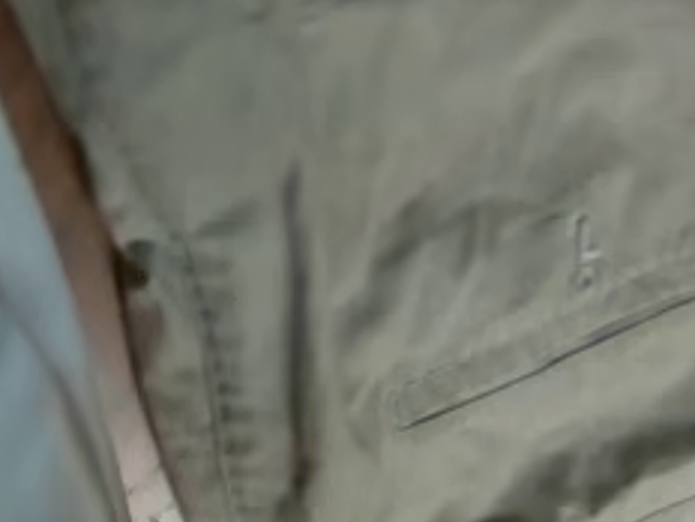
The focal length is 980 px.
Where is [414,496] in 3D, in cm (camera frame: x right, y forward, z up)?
(1.8, 29.3, -6.8)

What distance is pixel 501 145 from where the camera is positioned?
28.2 cm

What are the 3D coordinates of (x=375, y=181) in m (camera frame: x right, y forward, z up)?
(0.006, 0.259, 0.020)

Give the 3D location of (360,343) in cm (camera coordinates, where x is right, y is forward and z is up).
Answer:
(0.2, 25.9, -2.1)

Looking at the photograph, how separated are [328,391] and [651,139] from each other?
12.7 cm

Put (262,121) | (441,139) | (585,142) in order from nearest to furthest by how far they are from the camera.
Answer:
(262,121) < (441,139) < (585,142)

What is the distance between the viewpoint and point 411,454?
0.945 ft

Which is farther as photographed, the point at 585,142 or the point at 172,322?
the point at 585,142

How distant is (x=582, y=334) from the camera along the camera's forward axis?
310 millimetres

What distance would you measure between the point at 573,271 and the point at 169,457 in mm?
129

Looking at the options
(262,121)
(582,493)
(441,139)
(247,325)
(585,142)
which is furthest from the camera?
(582,493)

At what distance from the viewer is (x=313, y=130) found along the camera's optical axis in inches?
8.84

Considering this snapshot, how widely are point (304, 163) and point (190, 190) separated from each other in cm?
2.6

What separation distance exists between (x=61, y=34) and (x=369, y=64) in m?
0.08

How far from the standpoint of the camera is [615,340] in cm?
31.6

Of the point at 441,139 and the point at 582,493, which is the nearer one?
the point at 441,139

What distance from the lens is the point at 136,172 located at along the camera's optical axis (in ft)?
0.72

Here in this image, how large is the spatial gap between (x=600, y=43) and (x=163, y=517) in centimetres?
18.0

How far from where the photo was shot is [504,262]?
289 mm

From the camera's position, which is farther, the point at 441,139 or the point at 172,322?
the point at 441,139

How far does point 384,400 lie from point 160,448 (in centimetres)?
6.3

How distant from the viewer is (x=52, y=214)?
0.24 m

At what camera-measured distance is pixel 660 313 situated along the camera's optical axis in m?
0.32
